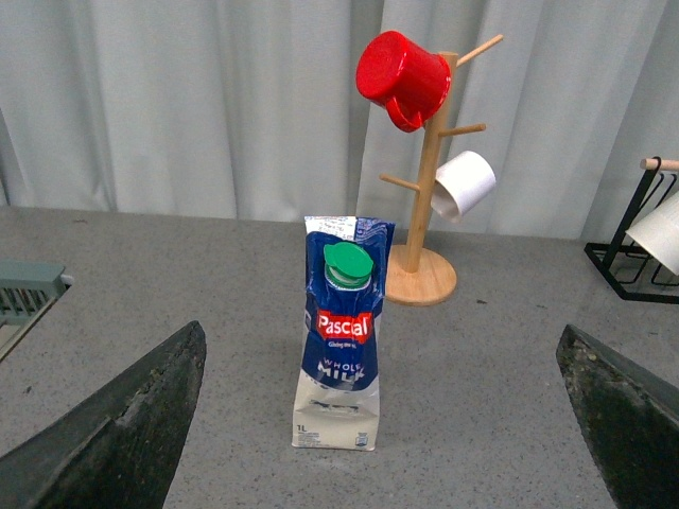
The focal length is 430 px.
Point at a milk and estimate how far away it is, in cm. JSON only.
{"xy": [342, 371], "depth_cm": 28.9}
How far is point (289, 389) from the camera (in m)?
0.429
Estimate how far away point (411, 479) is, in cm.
35.7
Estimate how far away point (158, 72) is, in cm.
58.8
